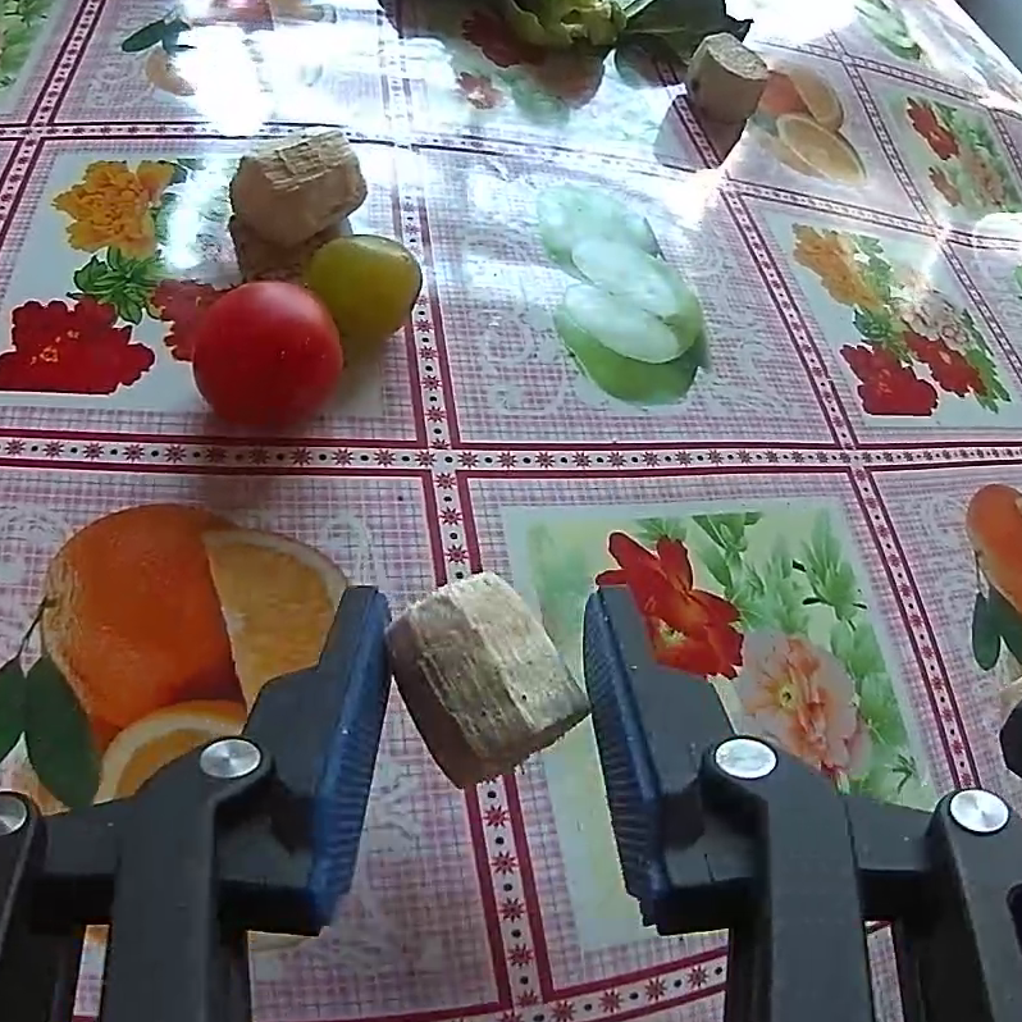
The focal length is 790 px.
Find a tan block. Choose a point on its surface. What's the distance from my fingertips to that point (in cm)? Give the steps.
Where the fingertips would meet: at (482, 612), depth ≈ 13.1 cm
Tan block: at (484, 684), depth ≈ 10.3 cm
Ahead = object depth - fingertip depth = 10.3 - 13.1 = -2.8 cm
Right of the fingertips ≈ 0.0 cm
Down from the fingertips ≈ 0.3 cm
Straight-line distance = √(ahead² + right² + down²) = √((-2.8)² + 0.0² + 0.3²) = 2.8 cm
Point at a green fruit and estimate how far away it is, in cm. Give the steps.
Pixel: (370, 279)
Edge pixels: (337, 238), (399, 328)
Apparent span = √((399 - 337)² + (328 - 238)²) = 109 px
Physical span ≈ 2.6 cm
Depth = focal length · physical span / apparent span = 790 · 2.6 / 109 = 18.8 cm
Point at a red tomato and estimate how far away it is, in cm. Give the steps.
Pixel: (264, 355)
Edge pixels: (194, 368), (338, 339)
Apparent span = √((338 - 194)² + (368 - 339)²) = 147 px
Physical span ≈ 3.2 cm
Depth = focal length · physical span / apparent span = 790 · 3.2 / 147 = 17.2 cm
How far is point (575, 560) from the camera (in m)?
0.17
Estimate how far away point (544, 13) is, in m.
0.29
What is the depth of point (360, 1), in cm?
29.6
